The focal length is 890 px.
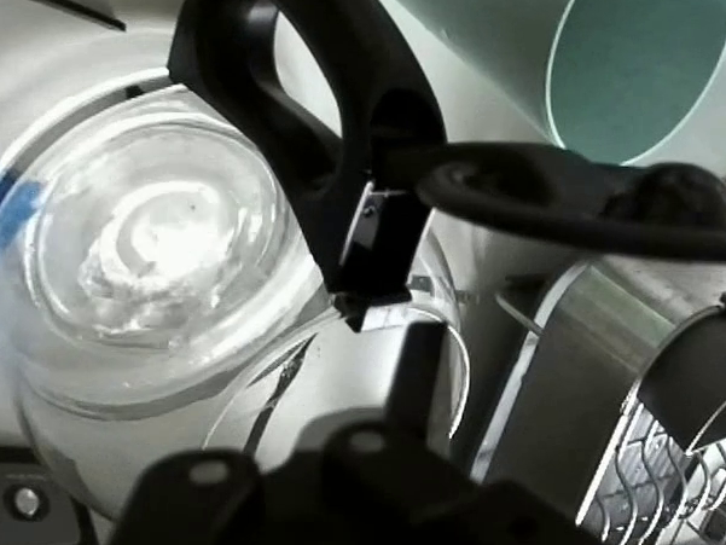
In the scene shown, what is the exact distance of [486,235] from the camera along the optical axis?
0.470 meters

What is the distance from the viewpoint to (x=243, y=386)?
43.7 centimetres

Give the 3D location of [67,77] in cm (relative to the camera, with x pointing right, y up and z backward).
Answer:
(-10.0, 6.7, -32.7)

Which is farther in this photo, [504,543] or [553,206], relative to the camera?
[553,206]

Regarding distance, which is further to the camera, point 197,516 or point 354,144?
point 354,144

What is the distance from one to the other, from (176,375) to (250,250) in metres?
0.065

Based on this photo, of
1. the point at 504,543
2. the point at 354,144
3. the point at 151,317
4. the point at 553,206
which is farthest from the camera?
the point at 151,317

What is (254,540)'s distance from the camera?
0.110m

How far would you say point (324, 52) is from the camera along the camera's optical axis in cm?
24.8

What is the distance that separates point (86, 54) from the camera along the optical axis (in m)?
0.326

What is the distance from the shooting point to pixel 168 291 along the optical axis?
392 millimetres

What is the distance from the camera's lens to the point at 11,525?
0.371m

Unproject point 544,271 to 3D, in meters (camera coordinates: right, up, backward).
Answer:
(0.106, 0.001, -0.511)

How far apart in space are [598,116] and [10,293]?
0.745 feet

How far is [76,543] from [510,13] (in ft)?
0.881

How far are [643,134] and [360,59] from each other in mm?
126

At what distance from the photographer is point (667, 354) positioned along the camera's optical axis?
0.428 m

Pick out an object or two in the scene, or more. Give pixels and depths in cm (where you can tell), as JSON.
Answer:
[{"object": "carafe handle", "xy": [341, 30], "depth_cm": 24.5}, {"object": "glass carafe", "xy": [155, 267]}]
